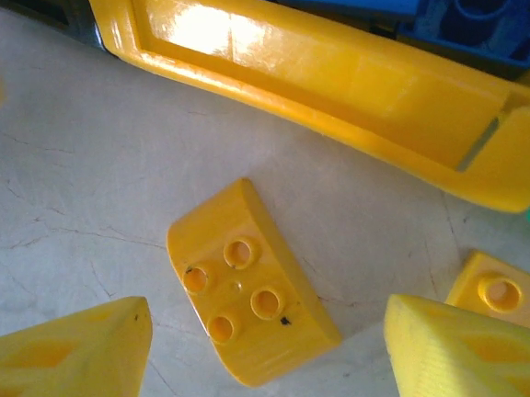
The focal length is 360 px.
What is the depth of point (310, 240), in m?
0.122
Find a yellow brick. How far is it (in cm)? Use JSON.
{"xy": [266, 322], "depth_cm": 10.5}
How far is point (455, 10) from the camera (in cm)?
7.9
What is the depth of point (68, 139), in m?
0.156
